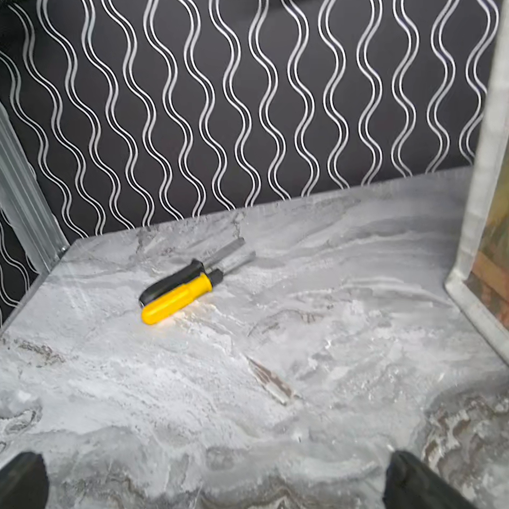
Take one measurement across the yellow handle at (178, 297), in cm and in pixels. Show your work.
Actual size ~ 7.5 cm
Edge pixels: (142, 319), (209, 280)
Size in the image = sqrt((209 - 142)**2 + (319 - 280)**2) = 78 px
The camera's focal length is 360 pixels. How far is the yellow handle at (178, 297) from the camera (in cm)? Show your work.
Distance = focal length * actual size / size in the image = 360 * 7.5 / 78 = 34.6 cm
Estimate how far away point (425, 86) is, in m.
0.442
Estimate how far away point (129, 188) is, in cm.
55.0
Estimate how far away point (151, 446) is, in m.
0.242
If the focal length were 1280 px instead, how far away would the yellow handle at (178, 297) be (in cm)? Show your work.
Distance = focal length * actual size / size in the image = 1280 * 7.5 / 78 = 123.1 cm
